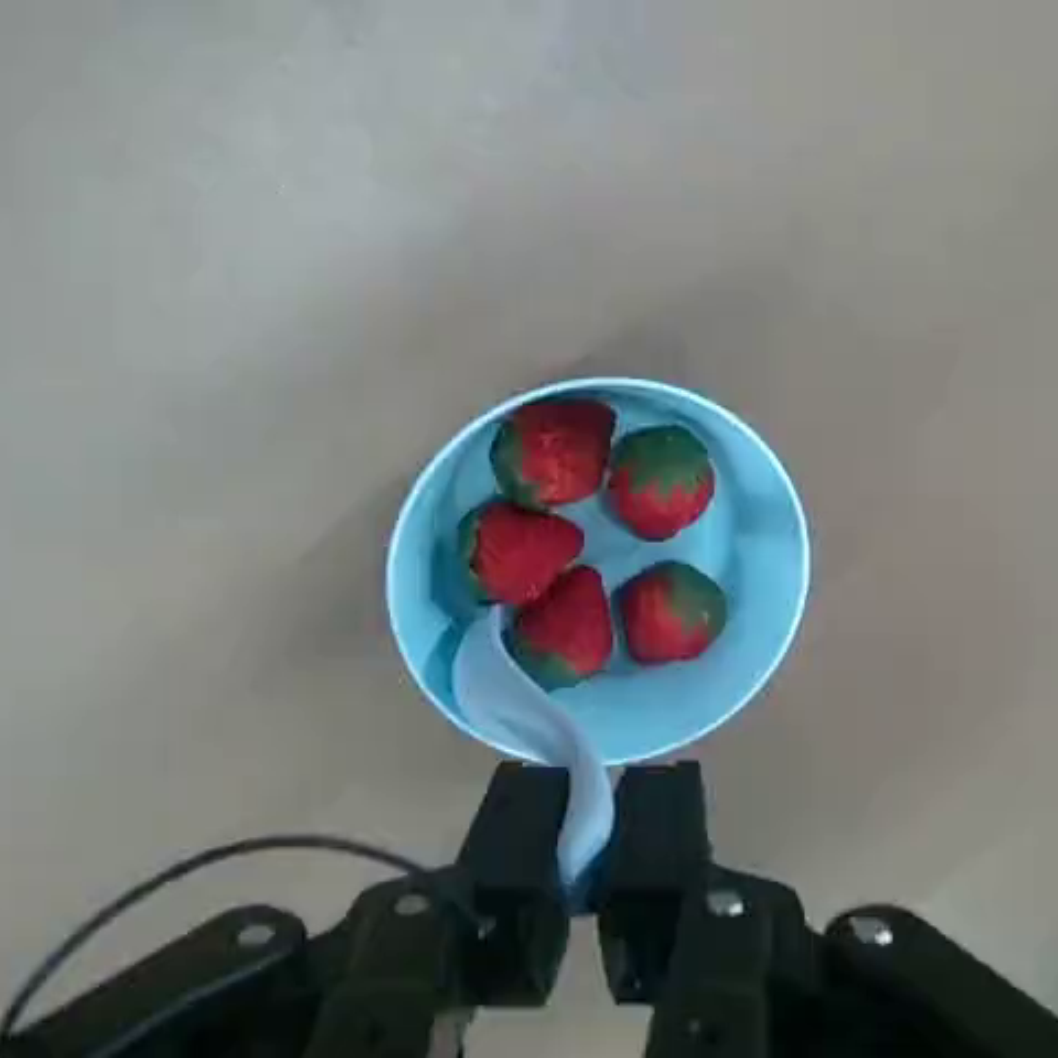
the strawberry at (549, 450) depth estimate ... 23.7 centimeters
the strawberry at (549, 450) width (real) ... 3.3 centimeters
camera depth of the blue bowl at (638, 710) ... 27.3 centimeters
